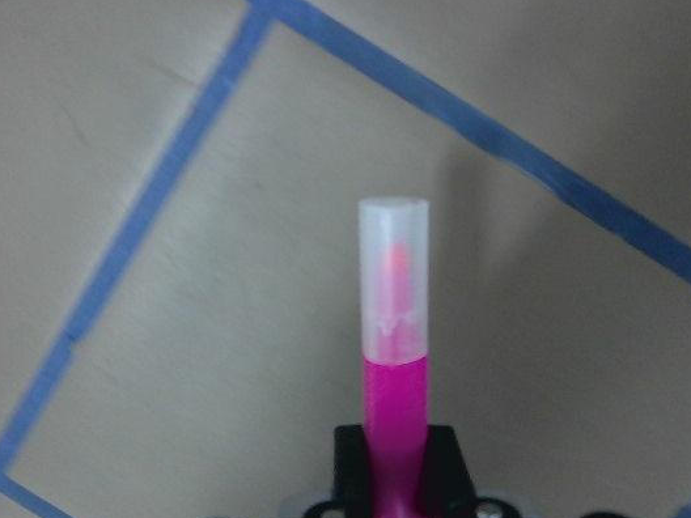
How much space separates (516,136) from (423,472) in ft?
0.379

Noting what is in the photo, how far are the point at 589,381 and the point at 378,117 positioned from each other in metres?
0.124

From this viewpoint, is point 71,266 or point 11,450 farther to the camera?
point 11,450

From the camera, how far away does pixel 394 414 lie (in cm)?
14.1

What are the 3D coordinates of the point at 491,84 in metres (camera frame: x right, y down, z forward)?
(0.048, -0.058, 0.200)

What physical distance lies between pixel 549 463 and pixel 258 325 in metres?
0.125

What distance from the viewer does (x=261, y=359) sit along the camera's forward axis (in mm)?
241

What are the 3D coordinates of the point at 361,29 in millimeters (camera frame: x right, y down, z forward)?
(5, -77, 201)

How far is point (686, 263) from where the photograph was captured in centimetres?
20.8

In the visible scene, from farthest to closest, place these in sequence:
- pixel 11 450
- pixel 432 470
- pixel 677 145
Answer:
pixel 11 450 > pixel 677 145 > pixel 432 470

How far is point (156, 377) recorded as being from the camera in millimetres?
250

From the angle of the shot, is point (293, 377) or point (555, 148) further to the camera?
point (293, 377)

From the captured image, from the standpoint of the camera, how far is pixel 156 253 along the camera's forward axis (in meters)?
0.234

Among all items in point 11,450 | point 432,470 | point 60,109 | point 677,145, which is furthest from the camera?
point 11,450

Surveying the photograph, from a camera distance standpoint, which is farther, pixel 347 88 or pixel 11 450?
pixel 11 450

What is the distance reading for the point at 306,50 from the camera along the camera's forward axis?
8.06 inches

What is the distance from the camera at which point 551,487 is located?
240 mm

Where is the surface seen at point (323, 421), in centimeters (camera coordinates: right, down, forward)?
(-0.9, 6.5, 24.5)

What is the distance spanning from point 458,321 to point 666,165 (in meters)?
0.088

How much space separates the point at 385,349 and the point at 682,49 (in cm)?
14.0

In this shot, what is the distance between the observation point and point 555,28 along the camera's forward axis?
7.59 inches

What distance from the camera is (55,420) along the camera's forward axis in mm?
262

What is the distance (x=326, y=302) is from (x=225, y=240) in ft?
0.147
